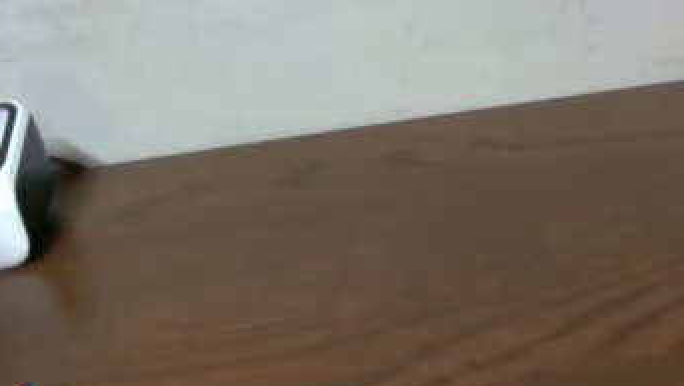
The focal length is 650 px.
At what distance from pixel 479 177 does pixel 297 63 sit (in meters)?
0.198

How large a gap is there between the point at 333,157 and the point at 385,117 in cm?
7.9

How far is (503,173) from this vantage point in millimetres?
502

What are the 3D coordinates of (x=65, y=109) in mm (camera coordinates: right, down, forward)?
(-241, -73, 592)

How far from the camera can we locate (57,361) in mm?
379

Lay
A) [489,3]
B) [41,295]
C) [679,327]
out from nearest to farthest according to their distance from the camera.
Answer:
[679,327], [41,295], [489,3]

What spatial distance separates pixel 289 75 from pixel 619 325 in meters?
0.367

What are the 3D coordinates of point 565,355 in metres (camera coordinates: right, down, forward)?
(0.115, 0.083, 0.321)

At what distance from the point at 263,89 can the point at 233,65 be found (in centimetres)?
3.3

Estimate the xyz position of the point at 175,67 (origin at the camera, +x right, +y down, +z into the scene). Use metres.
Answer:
(-0.143, -0.109, 0.582)

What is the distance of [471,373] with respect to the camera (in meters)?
0.321

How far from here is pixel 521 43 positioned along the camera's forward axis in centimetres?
59.2

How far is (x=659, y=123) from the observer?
544mm

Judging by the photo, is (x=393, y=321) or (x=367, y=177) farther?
(x=367, y=177)

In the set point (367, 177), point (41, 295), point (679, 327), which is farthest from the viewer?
point (367, 177)

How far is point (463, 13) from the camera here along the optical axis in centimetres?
57.7

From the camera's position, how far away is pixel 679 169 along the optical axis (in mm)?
471

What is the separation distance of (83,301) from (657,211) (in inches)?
15.18

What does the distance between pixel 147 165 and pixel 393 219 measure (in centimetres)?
25.6

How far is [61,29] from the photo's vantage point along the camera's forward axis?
56.2cm

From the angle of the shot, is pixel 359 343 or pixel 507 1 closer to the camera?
pixel 359 343

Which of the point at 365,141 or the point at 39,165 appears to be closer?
the point at 39,165

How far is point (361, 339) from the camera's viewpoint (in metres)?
0.357
